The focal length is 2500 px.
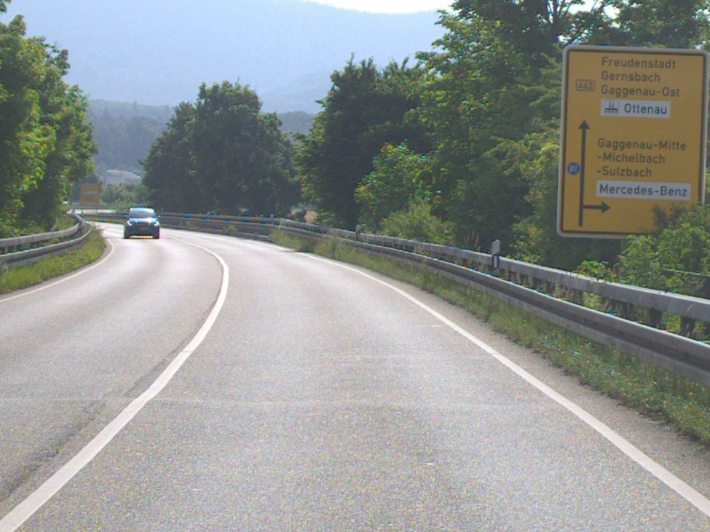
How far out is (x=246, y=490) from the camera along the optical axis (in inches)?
556

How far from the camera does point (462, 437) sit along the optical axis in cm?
1768

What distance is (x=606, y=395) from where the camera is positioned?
2218 centimetres

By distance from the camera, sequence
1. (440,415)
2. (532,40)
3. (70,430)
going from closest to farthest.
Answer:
(70,430) < (440,415) < (532,40)

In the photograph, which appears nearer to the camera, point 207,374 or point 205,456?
point 205,456

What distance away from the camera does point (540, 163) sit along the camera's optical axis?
4493 cm

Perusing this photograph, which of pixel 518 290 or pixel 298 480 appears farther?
pixel 518 290

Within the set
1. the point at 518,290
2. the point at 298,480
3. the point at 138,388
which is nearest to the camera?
the point at 298,480

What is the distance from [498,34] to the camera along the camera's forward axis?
6807 centimetres

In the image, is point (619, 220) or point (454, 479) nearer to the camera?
point (454, 479)

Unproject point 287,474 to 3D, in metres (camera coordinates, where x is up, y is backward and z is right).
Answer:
(-1.24, -14.91, -0.40)

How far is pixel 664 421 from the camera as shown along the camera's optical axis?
1937cm

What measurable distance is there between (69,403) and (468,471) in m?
5.58

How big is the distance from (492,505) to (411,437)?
13.9 ft

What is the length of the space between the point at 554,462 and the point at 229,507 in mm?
3341

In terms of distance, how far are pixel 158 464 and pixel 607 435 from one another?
13.0 feet

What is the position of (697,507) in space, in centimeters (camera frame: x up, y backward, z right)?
(-130, -1345, 185)

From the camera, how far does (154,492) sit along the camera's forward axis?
14.0 meters

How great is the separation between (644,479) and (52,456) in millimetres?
3779

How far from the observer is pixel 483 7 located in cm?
5993

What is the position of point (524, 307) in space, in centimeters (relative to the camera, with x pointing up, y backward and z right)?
(-59, -3611, 246)

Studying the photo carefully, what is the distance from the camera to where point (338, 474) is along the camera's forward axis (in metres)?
14.9

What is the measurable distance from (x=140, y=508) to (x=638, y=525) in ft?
8.52
